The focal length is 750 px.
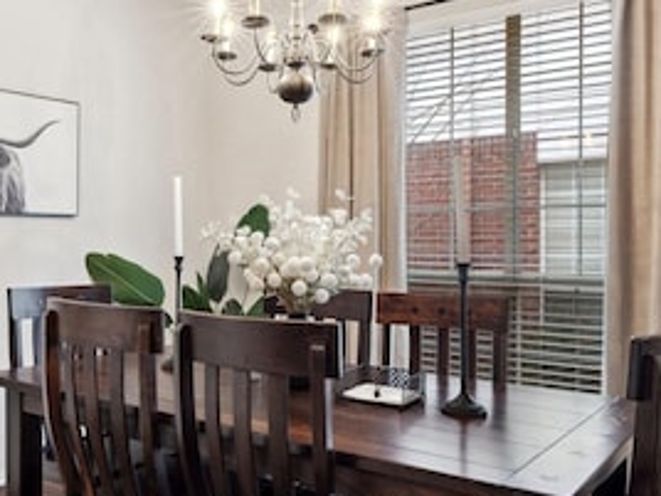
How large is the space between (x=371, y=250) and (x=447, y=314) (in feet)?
5.23

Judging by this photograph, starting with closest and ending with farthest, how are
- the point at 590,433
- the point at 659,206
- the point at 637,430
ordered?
the point at 637,430
the point at 590,433
the point at 659,206

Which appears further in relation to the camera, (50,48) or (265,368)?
(50,48)

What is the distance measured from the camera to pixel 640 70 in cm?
342

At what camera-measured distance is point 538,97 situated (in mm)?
3813

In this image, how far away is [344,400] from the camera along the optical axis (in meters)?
2.27

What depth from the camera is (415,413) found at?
7.11 feet

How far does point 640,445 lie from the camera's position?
5.00 feet

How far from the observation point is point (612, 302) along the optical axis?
3487 millimetres

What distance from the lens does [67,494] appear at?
2.17 meters

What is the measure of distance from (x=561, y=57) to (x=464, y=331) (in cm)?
194

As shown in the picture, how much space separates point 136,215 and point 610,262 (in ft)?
8.48

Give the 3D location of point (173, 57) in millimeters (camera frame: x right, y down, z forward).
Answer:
(-1002, -1200, 4684)

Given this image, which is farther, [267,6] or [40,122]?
[267,6]

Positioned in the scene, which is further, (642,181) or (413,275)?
(413,275)

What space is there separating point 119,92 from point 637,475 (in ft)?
11.8

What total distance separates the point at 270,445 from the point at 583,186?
2.48 metres

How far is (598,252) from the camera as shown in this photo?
3668mm

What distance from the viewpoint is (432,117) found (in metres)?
4.10

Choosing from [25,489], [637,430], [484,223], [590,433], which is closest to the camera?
[637,430]

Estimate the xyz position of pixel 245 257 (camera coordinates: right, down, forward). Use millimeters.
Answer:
(-266, 30, 2278)

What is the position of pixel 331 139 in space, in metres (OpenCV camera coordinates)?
(-0.01, -0.61, 4.27)

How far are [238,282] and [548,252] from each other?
1926mm
